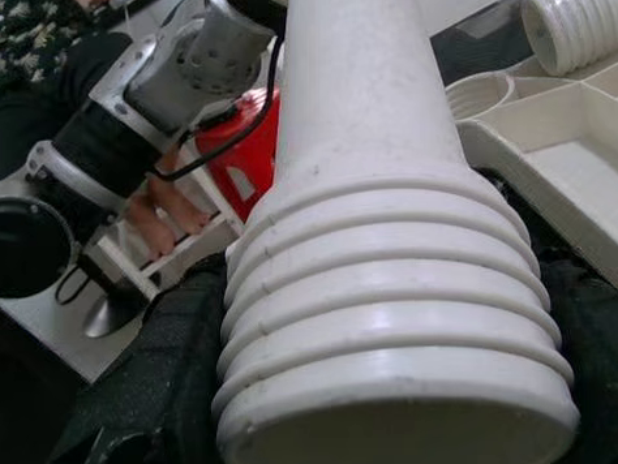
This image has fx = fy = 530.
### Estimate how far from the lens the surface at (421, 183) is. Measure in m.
Maybe 0.068 m.

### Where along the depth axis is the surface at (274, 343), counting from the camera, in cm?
Approximately 6.2 cm.

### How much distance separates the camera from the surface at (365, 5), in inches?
4.4 in.

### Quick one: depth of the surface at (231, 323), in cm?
Looks like 7.3 cm.

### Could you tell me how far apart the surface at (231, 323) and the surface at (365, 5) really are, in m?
That's roughly 0.075 m.

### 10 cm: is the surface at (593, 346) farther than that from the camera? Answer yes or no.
No.

